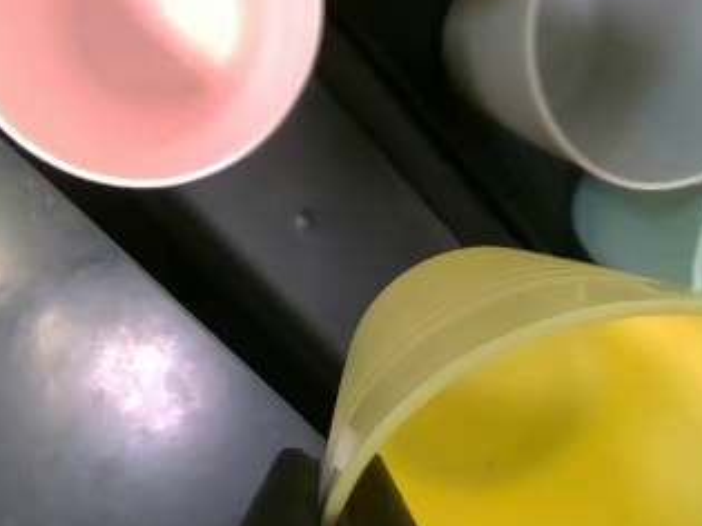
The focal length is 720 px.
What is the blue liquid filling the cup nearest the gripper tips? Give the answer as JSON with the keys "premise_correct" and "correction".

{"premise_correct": false, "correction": "The cup at the gripper tips is yellow inside, and no blue liquid is visible in it."}

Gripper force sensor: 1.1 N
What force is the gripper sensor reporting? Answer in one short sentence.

The gripper force sensor reads 1.1 N.

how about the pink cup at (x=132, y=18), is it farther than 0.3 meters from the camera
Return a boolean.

false

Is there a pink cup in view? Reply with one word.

Yes

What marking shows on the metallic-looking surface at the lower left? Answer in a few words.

A bright, blotchy light reflection

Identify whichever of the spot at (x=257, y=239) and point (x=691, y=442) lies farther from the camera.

That's the spot at (x=257, y=239).

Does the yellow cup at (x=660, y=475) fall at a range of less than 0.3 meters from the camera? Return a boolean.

true

